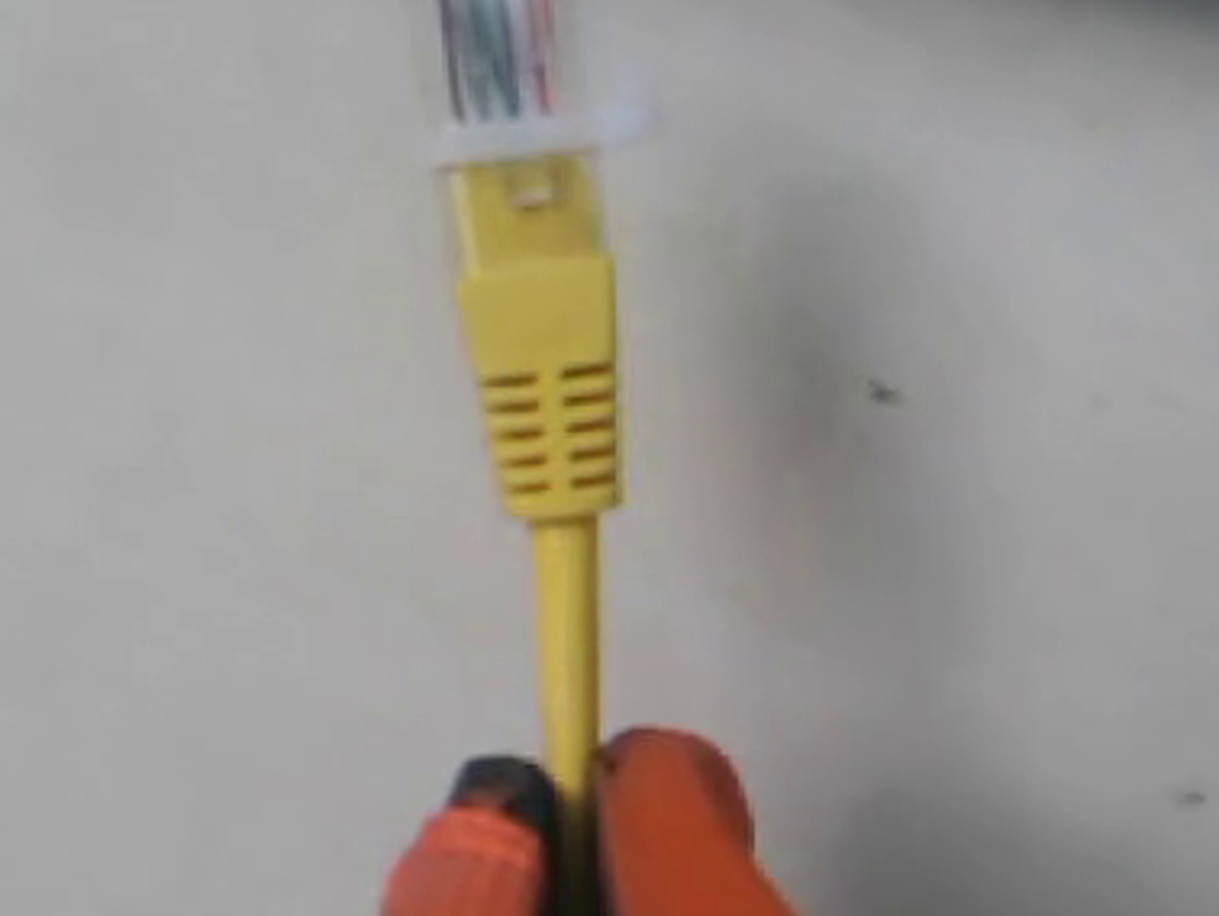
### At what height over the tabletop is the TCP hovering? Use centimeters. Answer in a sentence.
I'd estimate 3.9 cm.

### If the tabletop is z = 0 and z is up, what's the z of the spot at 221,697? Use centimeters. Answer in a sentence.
Its height is 0.0 cm.

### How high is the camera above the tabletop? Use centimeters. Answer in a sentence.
It's 14.9 cm up.

